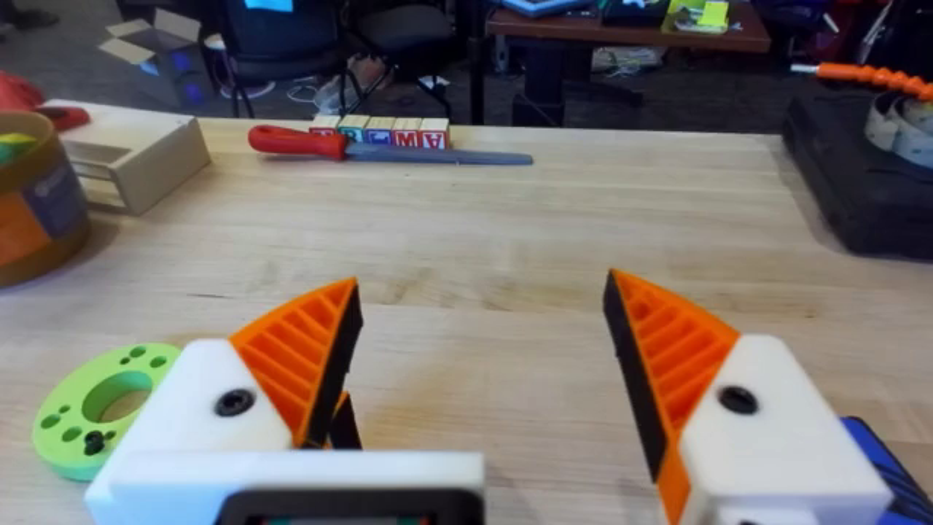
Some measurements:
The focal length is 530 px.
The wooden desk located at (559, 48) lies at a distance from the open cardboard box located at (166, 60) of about 239.9 cm.
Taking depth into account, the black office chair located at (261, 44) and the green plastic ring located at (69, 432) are 201.8 cm apart.
